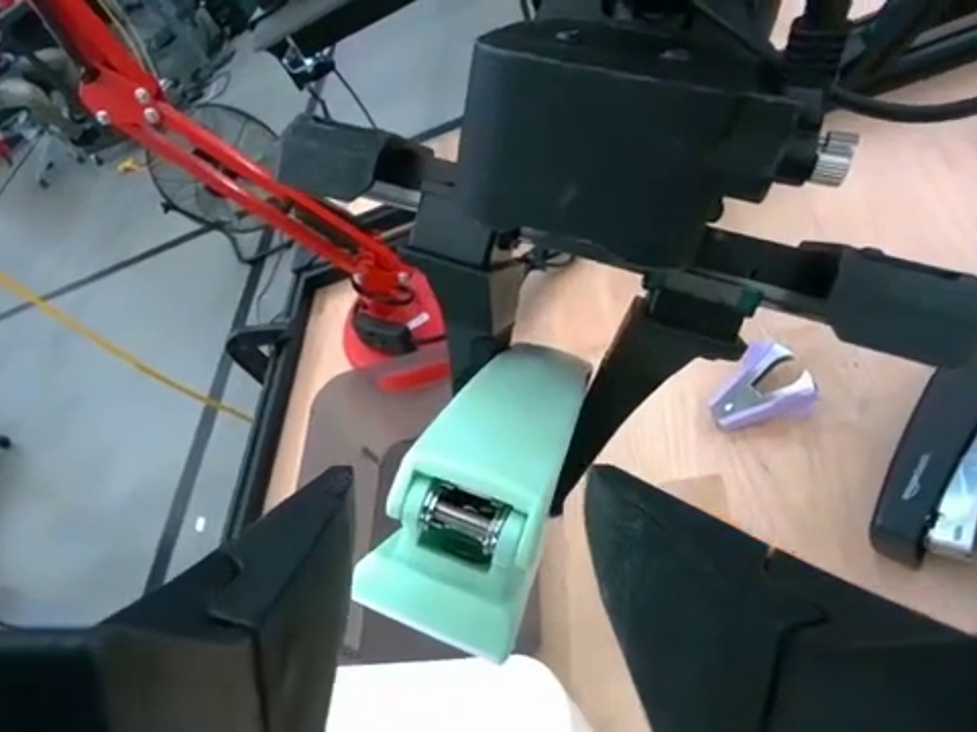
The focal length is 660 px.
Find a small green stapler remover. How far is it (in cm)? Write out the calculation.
Position in the image: (444, 578)
Edges: (399, 466), (549, 512)
Span in the image = √((549 − 399)² + (512 − 466)²) = 157 px
True span ≈ 2.9 cm
Distance from the camera = focal length × true span / span in the image = 660 × 2.9 / 157 = 12.2 cm
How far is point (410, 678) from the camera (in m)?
0.32
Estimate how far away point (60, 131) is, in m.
4.55
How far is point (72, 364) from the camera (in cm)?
293.0
